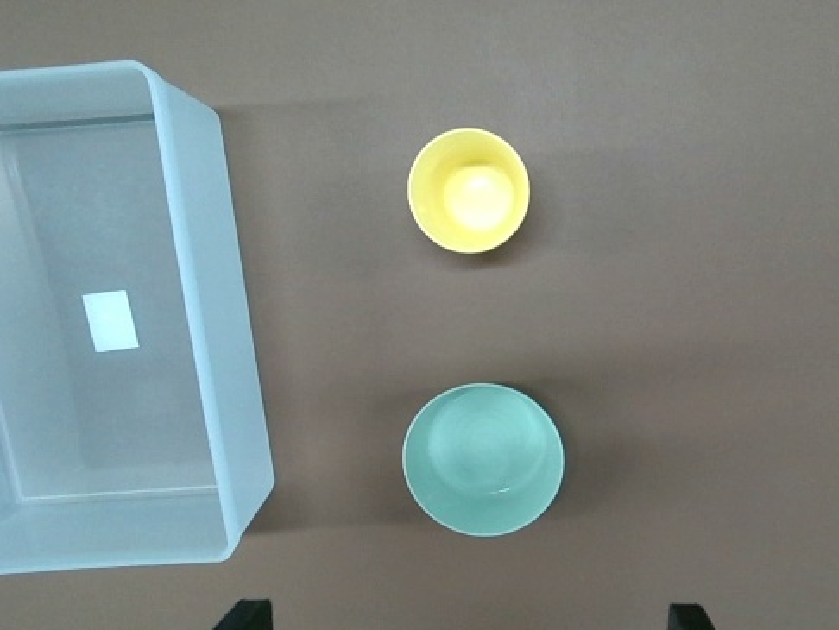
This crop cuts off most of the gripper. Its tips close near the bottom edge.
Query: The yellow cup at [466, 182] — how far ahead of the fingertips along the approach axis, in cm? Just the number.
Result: 34.2
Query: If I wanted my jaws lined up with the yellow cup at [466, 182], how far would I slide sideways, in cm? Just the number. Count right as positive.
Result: -2.7
